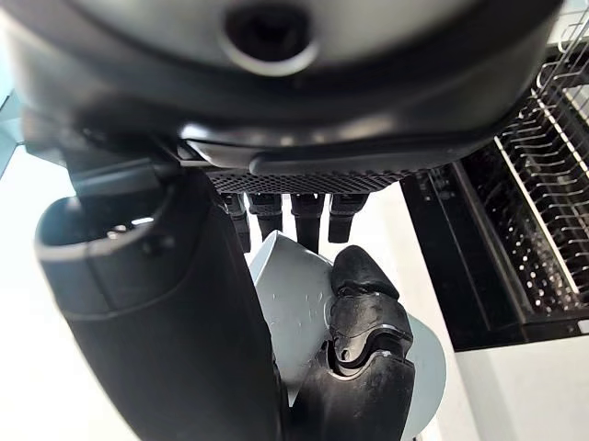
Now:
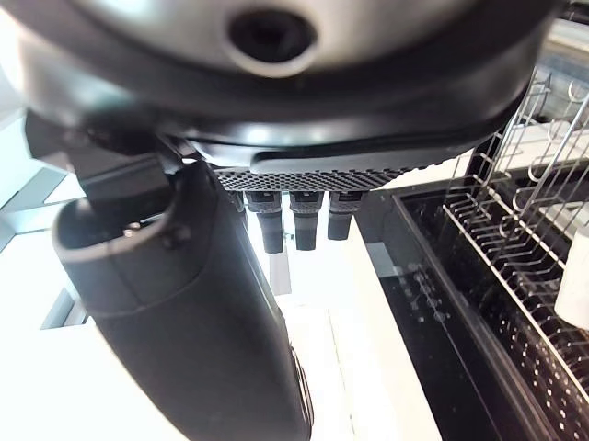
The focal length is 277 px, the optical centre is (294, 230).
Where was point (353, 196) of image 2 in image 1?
on the gripper
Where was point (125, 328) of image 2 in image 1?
on the gripper
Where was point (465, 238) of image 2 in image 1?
hidden
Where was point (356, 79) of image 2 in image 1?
on the gripper
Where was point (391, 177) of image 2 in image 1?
on the gripper
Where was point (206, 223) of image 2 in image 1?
on the gripper
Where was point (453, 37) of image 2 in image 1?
on the gripper
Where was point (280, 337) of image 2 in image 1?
on the gripper
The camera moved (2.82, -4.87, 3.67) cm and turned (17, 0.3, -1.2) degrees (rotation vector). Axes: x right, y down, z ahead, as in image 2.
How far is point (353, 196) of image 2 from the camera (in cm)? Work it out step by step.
In image 1: it moves with the camera, so can't triangulate
Estimated depth ≈ 14.5 cm
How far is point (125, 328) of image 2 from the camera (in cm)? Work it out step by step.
In image 1: it moves with the camera, so can't triangulate
Estimated depth ≈ 5.3 cm
